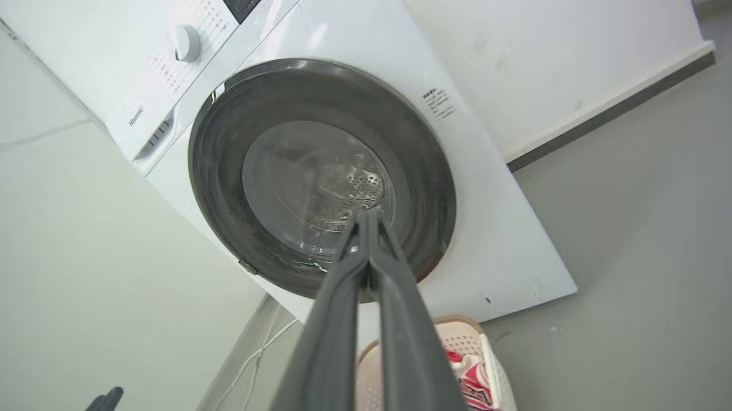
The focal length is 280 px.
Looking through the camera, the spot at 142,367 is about 989 mm away.
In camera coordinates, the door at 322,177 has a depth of 565 mm.
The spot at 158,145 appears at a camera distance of 535 mm.
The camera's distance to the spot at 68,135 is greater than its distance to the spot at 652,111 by 281 mm.
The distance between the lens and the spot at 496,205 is 475 mm.
